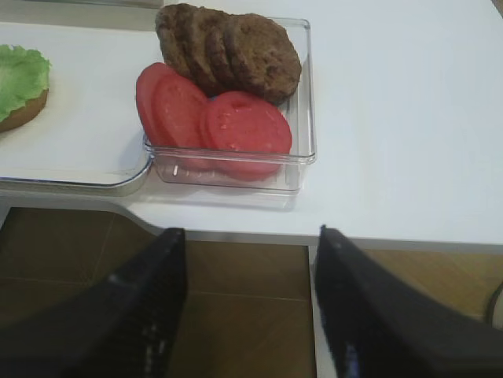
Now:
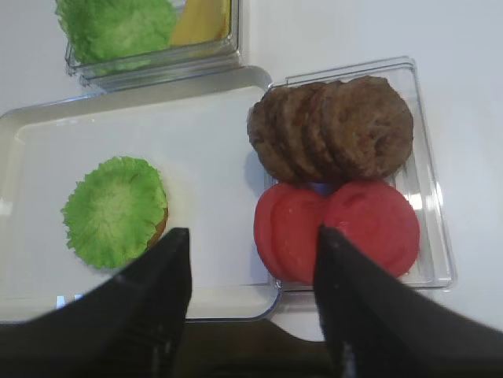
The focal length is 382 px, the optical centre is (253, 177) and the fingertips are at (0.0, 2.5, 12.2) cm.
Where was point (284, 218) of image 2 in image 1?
[169, 90]
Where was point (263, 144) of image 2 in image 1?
[168, 31]
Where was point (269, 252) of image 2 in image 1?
[149, 106]
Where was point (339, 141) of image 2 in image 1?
[237, 44]
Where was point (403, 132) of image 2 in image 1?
[291, 72]
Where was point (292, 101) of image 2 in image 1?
[203, 12]
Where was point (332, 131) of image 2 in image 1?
[233, 33]
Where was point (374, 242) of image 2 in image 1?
[250, 139]
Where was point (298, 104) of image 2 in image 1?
[207, 17]
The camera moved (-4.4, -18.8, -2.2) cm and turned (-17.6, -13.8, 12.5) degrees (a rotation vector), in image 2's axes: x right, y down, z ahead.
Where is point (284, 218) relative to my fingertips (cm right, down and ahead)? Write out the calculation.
Match in image 1: (169, 90)
Lens distortion: small
Corrected for the turn = (169, 90) rotated by (17.6, 13.8, -12.5) degrees = (226, -29)
Disparity in y = -29 − 218 = -247 px
Pixels from centre = -29 − 177 = -206 px
Depth = (focal length × move down − pixels from centre × move ahead) ÷ disparity = (382 × (-18.8) − (-206) × (-2.2)) ÷ (-247) = (-7181.6 − 453.2) ÷ (-247) = -7634.8 ÷ (-247) = 30.9 cm
Right of the camera = (x − centre x) × depth ÷ focal length = (284 − 253) × 30.9 ÷ 382 = 2.5 cm
Down from the camera = (y − centre y) × depth ÷ focal length = (218 − 177) × 30.9 ÷ 382 = 3.3 cm
Offset = (right, down, depth) − fingertips = (2.5, 3.3, 30.9) − (0.0, 2.5, 12.2) = (2.5, 0.8, 18.7) cm
Between the fingers? no
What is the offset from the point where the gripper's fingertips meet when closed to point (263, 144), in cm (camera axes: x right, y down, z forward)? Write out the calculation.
Match in image 1: (168, 31)
Lens distortion: small
Corrected for the turn = (168, 31) rotated by (17.6, 13.8, -12.5) degrees = (207, -100)
Disparity in y = -100 − 144 = -244 px
Pixels from centre = -100 − 177 = -277 px
Depth = (focal length × move down − pixels from centre × move ahead) ÷ disparity = (382 × (-18.8) − (-277) × (-2.2)) ÷ (-244) = (-7181.6 − 609.4) ÷ (-244) = -7791 ÷ (-244) = 31.9 cm
Right of the camera = (x − centre x) × depth ÷ focal length = (263 − 253) × 31.9 ÷ 382 = 0.8 cm
Down from the camera = (y − centre y) × depth ÷ focal length = (144 − 177) × 31.9 ÷ 382 = -2.8 cm
Offset = (right, down, depth) − fingertips = (0.8, -2.8, 31.9) − (0.0, 2.5, 12.2) = (0.8, -5.3, 19.7) cm
Between the fingers? no
